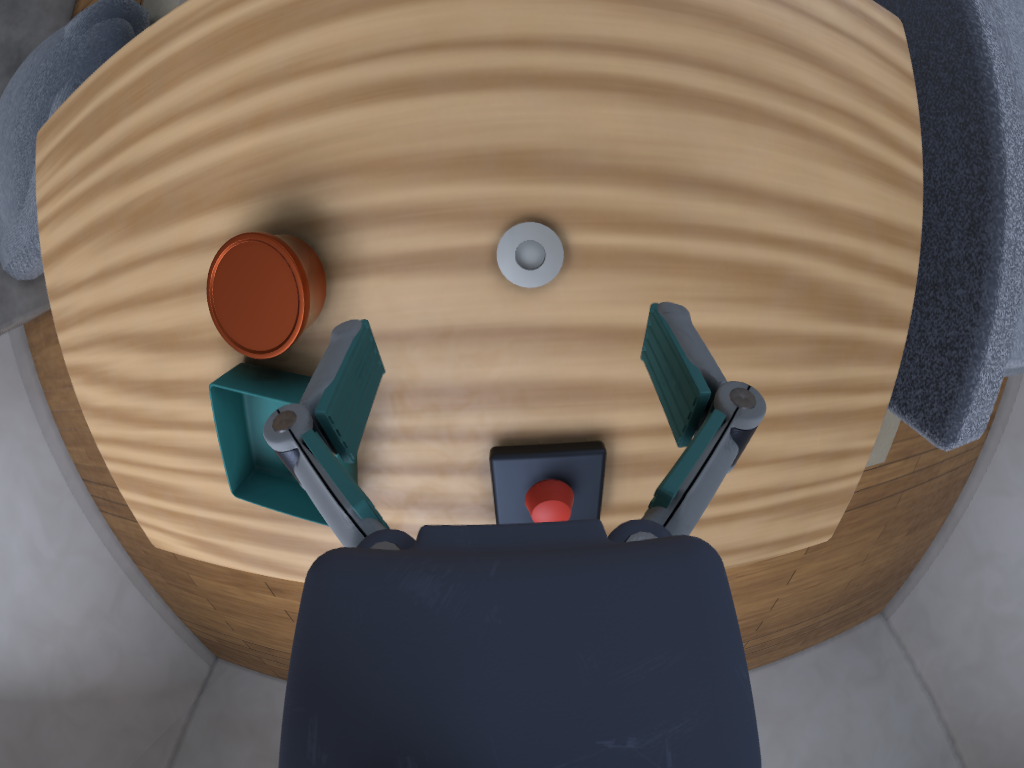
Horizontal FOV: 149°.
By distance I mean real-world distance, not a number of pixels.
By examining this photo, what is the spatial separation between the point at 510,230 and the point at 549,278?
0.048 meters

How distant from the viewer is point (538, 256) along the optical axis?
29.8 cm

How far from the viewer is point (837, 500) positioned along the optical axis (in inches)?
16.58

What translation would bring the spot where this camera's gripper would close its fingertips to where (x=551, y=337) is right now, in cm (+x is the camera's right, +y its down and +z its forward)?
(3.4, -2.2, 19.0)

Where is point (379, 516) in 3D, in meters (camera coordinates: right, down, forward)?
(-0.031, 0.031, 0.084)

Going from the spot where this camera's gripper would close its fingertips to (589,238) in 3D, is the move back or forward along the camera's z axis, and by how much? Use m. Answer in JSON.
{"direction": "forward", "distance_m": 0.156}

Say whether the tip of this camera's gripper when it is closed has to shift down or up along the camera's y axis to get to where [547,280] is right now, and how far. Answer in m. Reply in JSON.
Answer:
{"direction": "up", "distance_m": 0.064}

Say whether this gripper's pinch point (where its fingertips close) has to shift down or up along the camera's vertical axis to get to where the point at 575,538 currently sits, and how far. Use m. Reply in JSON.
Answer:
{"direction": "down", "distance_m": 0.042}

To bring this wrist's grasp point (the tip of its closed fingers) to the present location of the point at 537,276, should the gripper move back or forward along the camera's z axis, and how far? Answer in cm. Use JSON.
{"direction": "forward", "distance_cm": 16.2}

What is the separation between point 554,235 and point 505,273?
0.158 ft

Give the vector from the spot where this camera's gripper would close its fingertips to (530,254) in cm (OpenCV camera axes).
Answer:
(1.5, -8.5, 16.2)

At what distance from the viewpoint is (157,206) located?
0.852 feet

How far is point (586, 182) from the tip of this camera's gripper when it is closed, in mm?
204

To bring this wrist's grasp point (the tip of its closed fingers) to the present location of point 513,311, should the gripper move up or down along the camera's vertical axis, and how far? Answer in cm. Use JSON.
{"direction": "up", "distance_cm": 4.2}

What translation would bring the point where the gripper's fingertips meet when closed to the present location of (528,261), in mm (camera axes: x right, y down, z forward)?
(14, -80, 164)

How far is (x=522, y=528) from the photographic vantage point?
0.062m

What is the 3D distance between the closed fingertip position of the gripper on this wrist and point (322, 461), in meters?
0.076

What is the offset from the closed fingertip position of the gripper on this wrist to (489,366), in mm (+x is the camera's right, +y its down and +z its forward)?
(-19, 2, 201)

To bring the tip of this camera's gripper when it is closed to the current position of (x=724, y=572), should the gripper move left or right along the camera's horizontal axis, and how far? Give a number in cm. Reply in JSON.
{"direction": "right", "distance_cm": 3.4}
